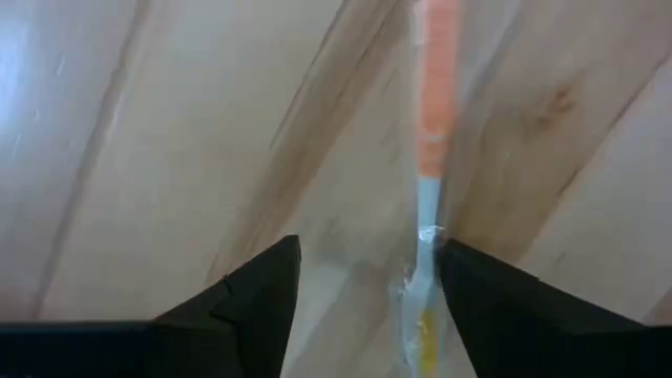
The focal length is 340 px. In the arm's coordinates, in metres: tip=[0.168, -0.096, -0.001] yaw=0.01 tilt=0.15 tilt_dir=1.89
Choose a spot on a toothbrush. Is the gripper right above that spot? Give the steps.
Toothbrush: at (421, 352)
Going straight down, the gripper lands at: (370, 249)
Error right in the picture ~ 0.020 m
Error up in the picture ~ -0.038 m
Picture right, in the arm's axes = (cos(yaw), sin(yaw)) = (cos(0.01), sin(0.01)) = (1.000, 0.010)
Picture up, in the arm's axes = (-sin(yaw), cos(yaw)) = (-0.010, 1.000)
Move = error right * picture right + error up * picture up = 0.020 * (1.000, 0.010) + (-0.038) * (-0.010, 1.000) = (0.020, -0.038) m
New position = tip + move = (0.168, -0.096) + (0.020, -0.038) = (0.188, -0.134) m
Distance to move = sqrt(0.020**2 + (-0.038)**2) = 0.043 m
Lined up (within 0.02 m)? 0.043 >= 0.02, so no
